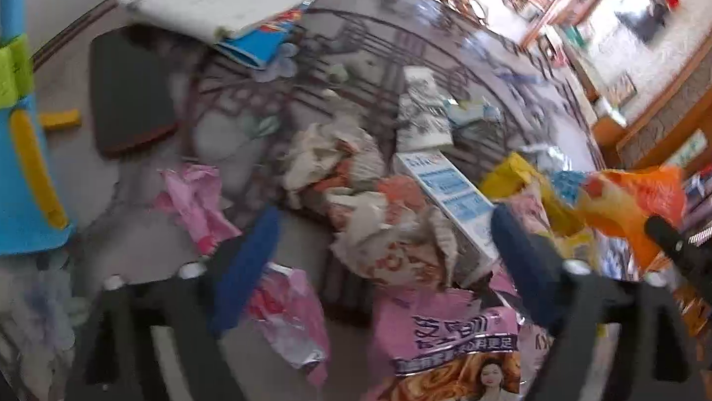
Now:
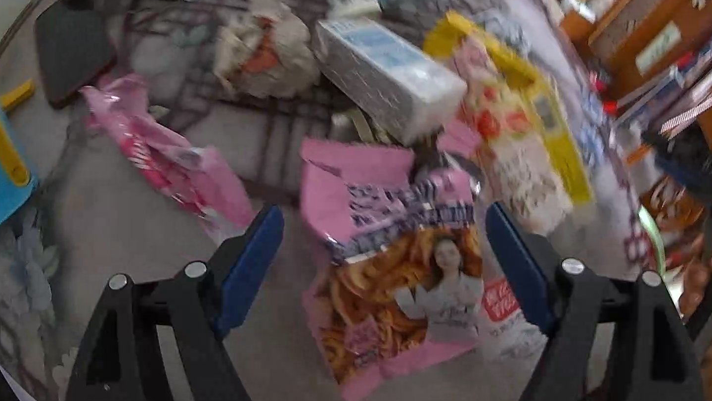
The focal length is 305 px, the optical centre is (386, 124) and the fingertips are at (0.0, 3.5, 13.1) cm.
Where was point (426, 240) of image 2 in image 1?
[475, 362]
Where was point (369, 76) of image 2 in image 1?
[441, 221]
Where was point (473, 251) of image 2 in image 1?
[513, 372]
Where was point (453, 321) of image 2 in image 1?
out of view
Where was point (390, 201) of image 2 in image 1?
[448, 331]
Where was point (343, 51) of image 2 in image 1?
[419, 193]
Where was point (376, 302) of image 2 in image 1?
out of view
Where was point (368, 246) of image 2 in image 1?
[427, 365]
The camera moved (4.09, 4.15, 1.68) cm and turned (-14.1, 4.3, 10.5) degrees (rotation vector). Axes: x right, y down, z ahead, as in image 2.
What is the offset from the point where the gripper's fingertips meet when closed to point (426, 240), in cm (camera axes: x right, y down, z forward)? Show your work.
Match in image 1: (475, 362)
Lens distortion: too large to triangulate
Depth ≈ 12.4 cm
Right of the camera ≈ 1.7 cm
Down from the camera ≈ 5.0 cm
From the fingertips = (right, down, depth) - fingertips = (1.7, 5.0, 12.4) - (0.0, 3.5, 13.1) = (1.7, 1.5, -0.7) cm
Between the fingers? maybe
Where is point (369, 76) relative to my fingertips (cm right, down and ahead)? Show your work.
Match in image 1: (441, 221)
Lens distortion: too large to triangulate
Depth ≈ 19.9 cm
Right of the camera = (x - centre x) · depth / focal length = (369 - 386) · 19.9 / 305 = -1.1 cm
Down from the camera = (y - centre y) · depth / focal length = (76 - 124) · 19.9 / 305 = -3.1 cm
From the fingertips = (right, down, depth) - fingertips = (-1.1, -3.1, 19.9) - (0.0, 3.5, 13.1) = (-1.1, -6.6, 6.8) cm
Between the fingers? no
